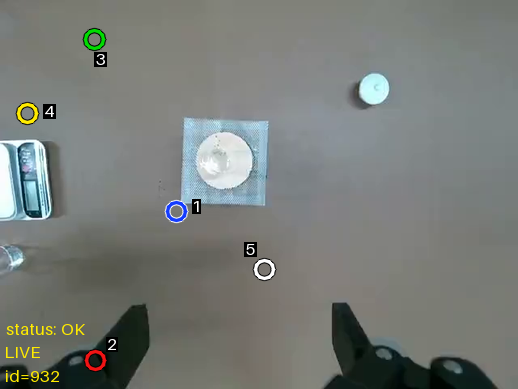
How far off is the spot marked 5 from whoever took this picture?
609mm

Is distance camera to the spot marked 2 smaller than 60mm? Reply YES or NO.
NO

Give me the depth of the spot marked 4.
589mm

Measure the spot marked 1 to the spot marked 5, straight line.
203mm

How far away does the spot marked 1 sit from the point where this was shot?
601mm

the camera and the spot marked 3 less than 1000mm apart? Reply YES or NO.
YES

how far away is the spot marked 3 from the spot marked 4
190mm

